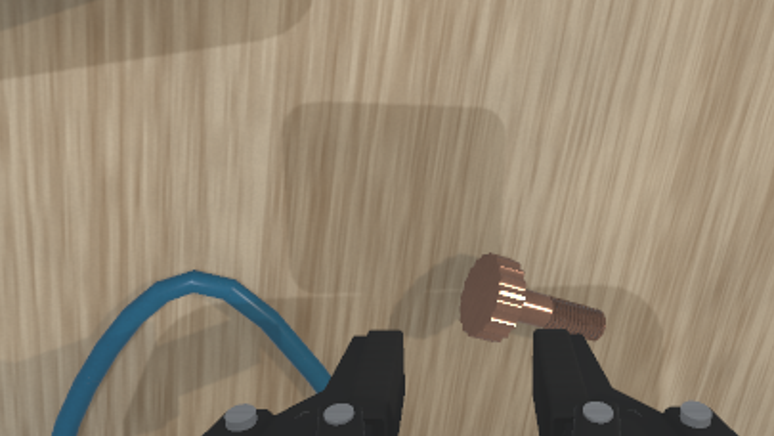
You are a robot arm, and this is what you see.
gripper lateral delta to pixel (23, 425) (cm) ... 11.7 to the left
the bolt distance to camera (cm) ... 16.6
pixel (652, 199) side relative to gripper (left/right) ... right
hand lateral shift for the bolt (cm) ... 1.0 to the right
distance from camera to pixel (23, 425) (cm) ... 16.3
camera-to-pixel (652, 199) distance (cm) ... 19.7
